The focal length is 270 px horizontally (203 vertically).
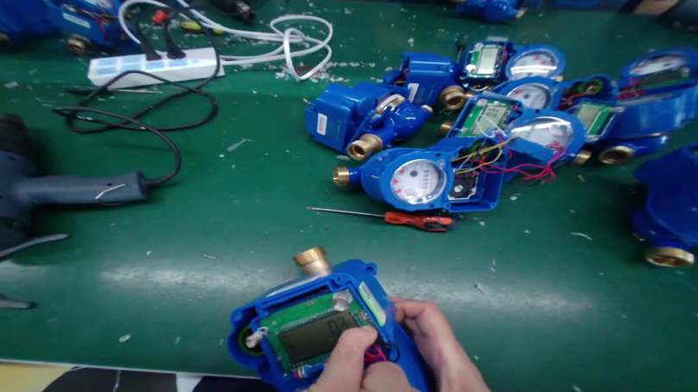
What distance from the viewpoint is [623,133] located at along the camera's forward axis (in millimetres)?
421

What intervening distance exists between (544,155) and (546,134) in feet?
0.31

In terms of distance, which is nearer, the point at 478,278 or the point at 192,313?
the point at 192,313

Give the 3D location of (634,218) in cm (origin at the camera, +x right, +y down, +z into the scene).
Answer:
(35.3, 3.8, 37.9)

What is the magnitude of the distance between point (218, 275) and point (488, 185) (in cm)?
33.0

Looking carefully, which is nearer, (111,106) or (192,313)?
(192,313)

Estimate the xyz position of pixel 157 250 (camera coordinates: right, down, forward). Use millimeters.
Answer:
(-221, 84, 293)

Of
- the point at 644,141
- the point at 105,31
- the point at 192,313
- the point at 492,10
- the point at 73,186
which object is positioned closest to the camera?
the point at 192,313

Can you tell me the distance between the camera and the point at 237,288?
0.28 m

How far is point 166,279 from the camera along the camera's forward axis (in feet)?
0.90

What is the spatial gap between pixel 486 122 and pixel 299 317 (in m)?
0.36

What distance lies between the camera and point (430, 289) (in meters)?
0.30

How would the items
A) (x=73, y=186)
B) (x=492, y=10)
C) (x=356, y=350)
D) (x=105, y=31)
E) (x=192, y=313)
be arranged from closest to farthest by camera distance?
1. (x=356, y=350)
2. (x=192, y=313)
3. (x=73, y=186)
4. (x=105, y=31)
5. (x=492, y=10)

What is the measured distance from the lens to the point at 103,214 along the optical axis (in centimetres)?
31.8

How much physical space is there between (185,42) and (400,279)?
80.6cm

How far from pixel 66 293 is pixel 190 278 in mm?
126

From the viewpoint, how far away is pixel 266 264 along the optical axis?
0.975 ft

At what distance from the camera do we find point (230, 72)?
55.1 cm

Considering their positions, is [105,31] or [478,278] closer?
[478,278]

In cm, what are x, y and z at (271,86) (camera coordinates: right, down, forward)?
(-15.5, -28.6, 53.2)

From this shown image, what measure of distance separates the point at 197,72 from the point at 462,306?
64.5cm

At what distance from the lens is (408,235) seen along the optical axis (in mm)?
340

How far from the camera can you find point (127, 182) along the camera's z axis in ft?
1.00
